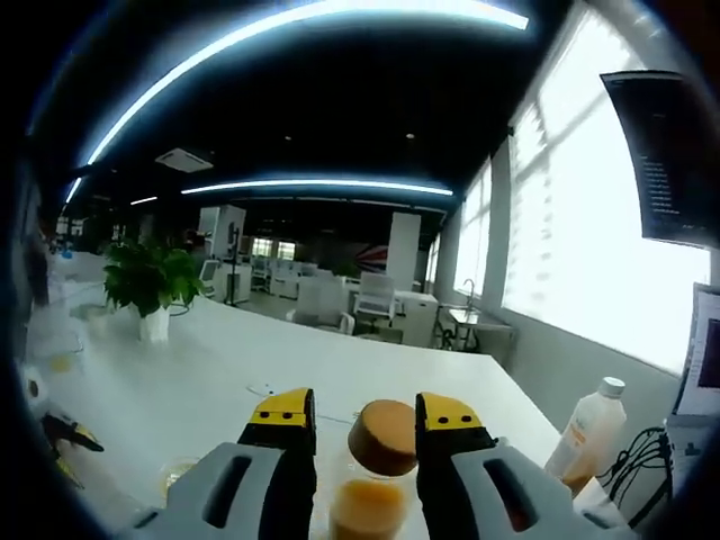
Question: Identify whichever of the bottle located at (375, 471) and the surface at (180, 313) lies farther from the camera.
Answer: The surface at (180, 313).

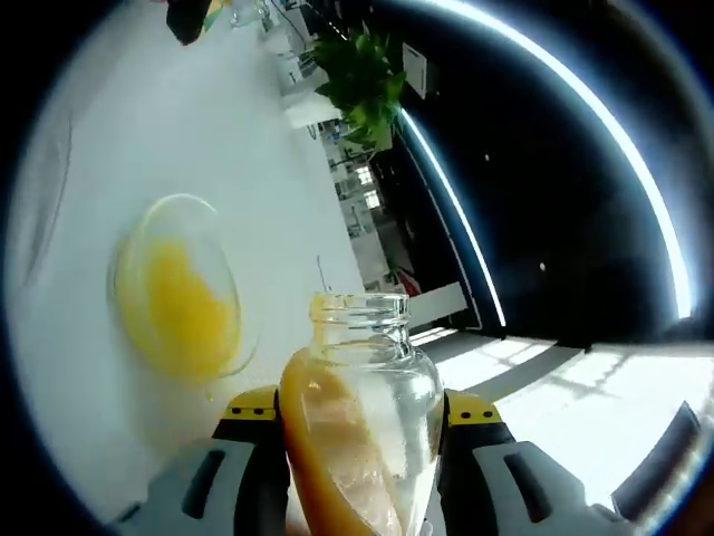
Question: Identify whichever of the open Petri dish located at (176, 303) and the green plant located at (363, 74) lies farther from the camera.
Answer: The green plant.

